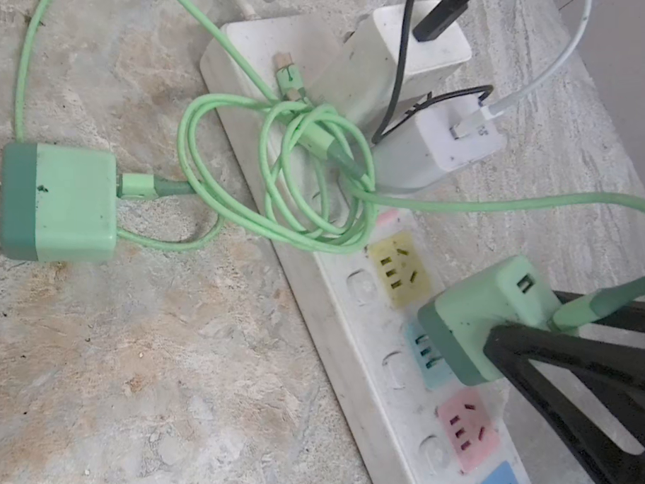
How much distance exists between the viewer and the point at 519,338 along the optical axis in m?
0.241

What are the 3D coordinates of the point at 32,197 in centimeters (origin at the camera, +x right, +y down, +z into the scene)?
(-10.7, -1.7, 15.8)

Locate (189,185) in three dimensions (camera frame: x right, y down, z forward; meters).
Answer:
(-0.060, -0.024, 0.212)

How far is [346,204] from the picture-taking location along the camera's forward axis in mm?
273

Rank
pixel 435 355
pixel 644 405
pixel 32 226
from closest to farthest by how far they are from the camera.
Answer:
pixel 32 226
pixel 644 405
pixel 435 355

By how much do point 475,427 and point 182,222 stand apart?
191 mm

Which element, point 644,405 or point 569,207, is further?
point 569,207

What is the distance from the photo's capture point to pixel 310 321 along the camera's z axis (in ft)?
0.853

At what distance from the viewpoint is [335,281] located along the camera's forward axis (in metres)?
0.259

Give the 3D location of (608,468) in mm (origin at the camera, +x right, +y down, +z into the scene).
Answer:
(108, 85, 226)

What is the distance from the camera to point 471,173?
40.1cm

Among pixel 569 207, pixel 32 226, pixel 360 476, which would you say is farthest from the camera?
pixel 569 207

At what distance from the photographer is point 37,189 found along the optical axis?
16.0 cm

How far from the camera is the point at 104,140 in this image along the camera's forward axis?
0.703 feet

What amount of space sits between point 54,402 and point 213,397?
0.241 feet

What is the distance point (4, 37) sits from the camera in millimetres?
197

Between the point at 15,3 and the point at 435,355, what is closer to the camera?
the point at 15,3

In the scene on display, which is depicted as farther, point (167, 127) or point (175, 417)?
point (167, 127)

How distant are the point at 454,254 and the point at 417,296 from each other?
0.071 metres

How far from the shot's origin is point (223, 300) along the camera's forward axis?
0.762ft

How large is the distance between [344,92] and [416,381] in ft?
0.479

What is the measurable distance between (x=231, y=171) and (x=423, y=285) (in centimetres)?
12.9
